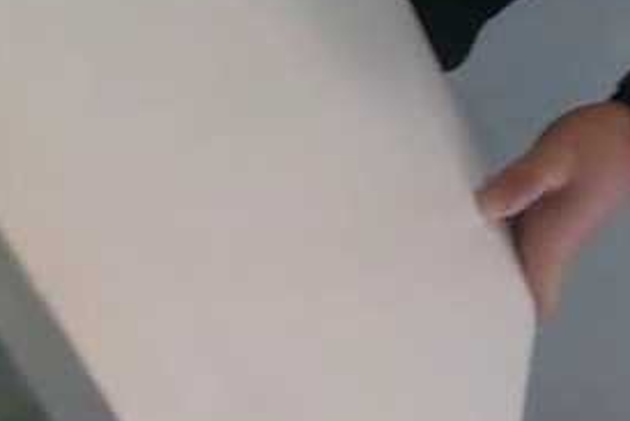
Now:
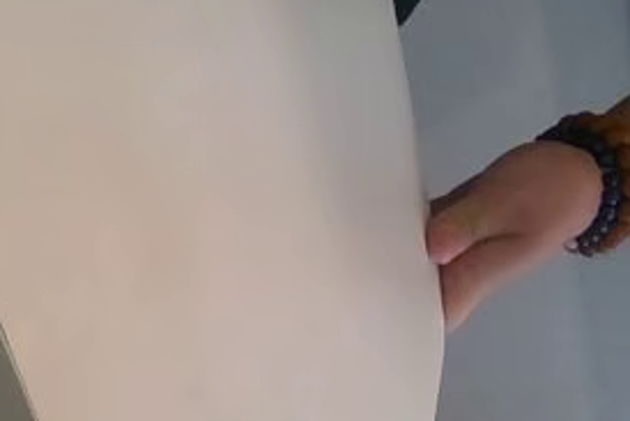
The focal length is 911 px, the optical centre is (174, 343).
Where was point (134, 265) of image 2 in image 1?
[127, 253]
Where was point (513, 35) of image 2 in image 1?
[610, 36]
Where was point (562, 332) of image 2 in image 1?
out of view
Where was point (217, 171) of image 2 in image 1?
[205, 187]
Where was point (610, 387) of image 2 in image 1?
out of view
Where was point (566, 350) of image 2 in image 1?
out of view
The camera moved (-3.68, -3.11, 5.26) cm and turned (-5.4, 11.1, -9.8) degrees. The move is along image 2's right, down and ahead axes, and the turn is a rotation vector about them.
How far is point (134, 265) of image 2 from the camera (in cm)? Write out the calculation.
In image 1: (127, 253)
Lens distortion: small
Corrected for the turn = (127, 253) rotated by (5.4, -11.1, 9.8) degrees = (-31, 139)
Disparity in x = -31 − 134 = -165 px
Pixels from centre = -31 − 174 = -205 px
Depth = (focal length × move right − pixels from centre × move ahead) / disparity = (911 × (-3.68) − (-205) × 5.26) / (-165) = (-3352.48 − (-1078.3)) / (-165) = -2274.18 / (-165) = 13.8 cm
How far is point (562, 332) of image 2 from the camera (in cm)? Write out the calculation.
In image 1: out of view, so can't triangulate
Depth by eye ≈ 134.2 cm
